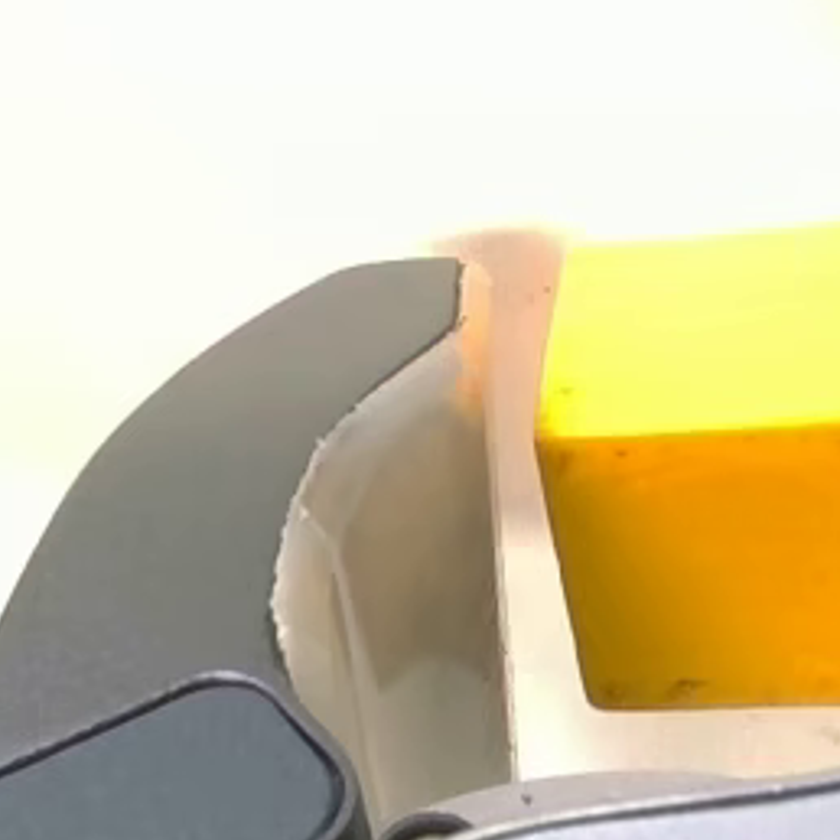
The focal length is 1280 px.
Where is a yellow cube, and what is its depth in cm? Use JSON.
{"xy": [756, 519], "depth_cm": 11.8}
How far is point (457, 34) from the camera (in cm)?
14.4
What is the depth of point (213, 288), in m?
0.17
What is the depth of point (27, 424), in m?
0.19
